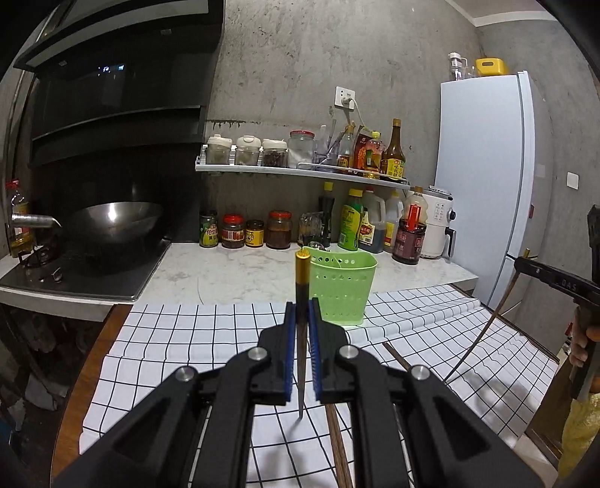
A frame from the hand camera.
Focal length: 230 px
what is distance of point column 196, row 389 to the camera
In meters, please. Leave out the unit. -> 0.056
Can you measure point column 152, row 169 to point column 145, row 269 (meters)? Leave out the unit. -> 0.366
How much distance separates the camera from point column 441, row 238 (meters)? Leave out the unit. -> 0.862
What is the depth value of point column 152, row 169 (meters)? Leave out the unit. -> 0.650
